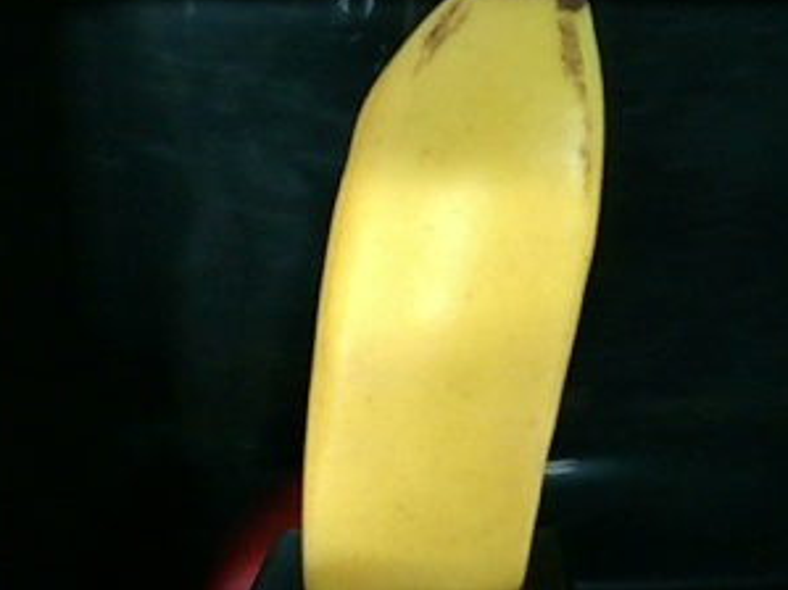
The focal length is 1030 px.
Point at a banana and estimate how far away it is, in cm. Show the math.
Position in the image: (467, 204)
Edge pixels: (315, 364), (557, 401)
Apparent size = sqrt((557 - 315)**2 + (401 - 364)**2) = 245 px
Actual size ~ 3.3 cm
Distance from the camera = focal length * actual size / apparent size = 1030 * 3.3 / 245 = 13.9 cm
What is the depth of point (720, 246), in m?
0.330
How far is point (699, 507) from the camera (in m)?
0.362
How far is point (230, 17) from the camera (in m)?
0.300
